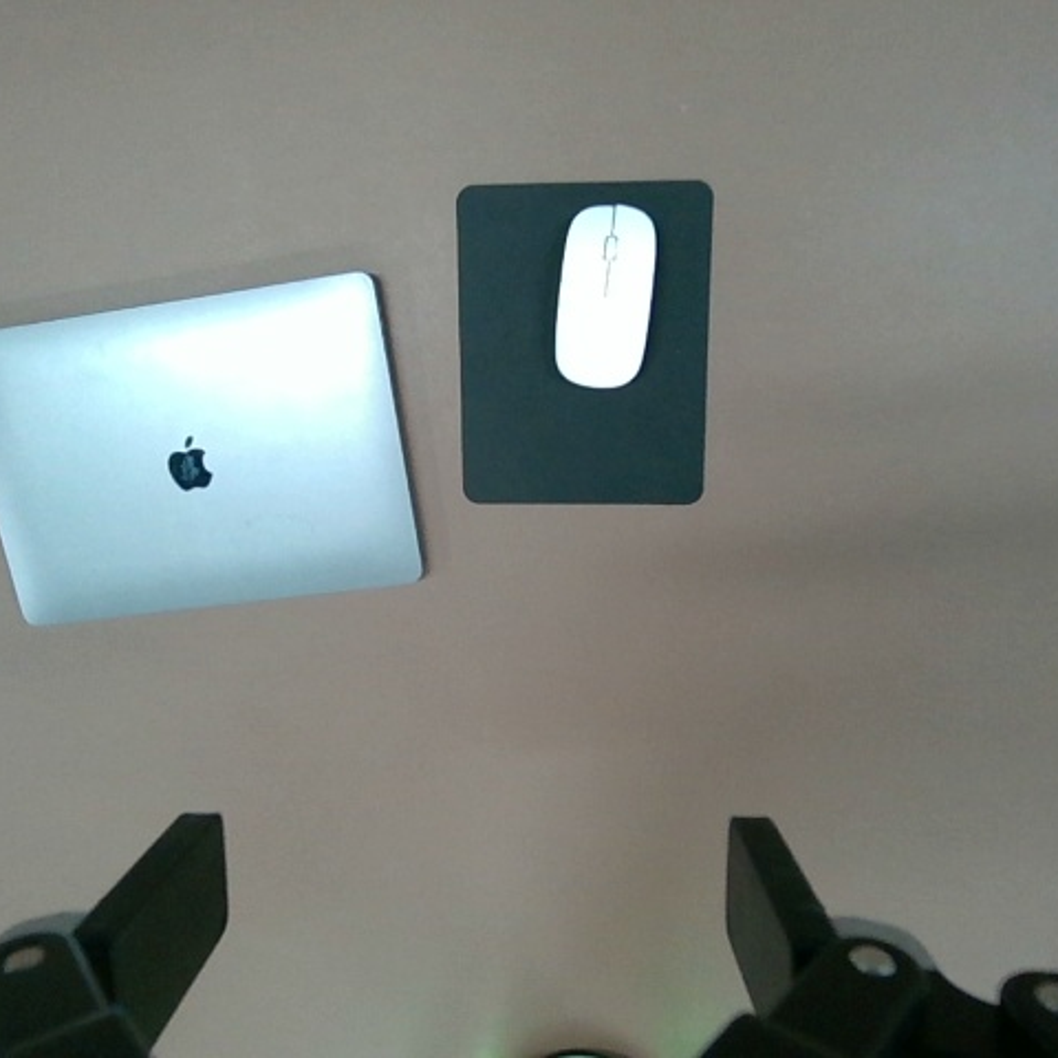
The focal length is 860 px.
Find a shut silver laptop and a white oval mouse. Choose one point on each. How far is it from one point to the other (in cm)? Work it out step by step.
Shut silver laptop: pixel (192, 441), depth: about 58.8 cm
White oval mouse: pixel (605, 296), depth: about 54.0 cm
Gap across the image: about 29.3 cm
Depth gap = 58.8 - 54.0 = 4.8 cm
Straight-line distance = sqrt(gap across the image^2 + depth gap^2) = sqrt(29.3^2 + 4.8^2) = 29.7 cm
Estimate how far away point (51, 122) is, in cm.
55.4
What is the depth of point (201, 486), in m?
0.595
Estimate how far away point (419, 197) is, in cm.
55.0
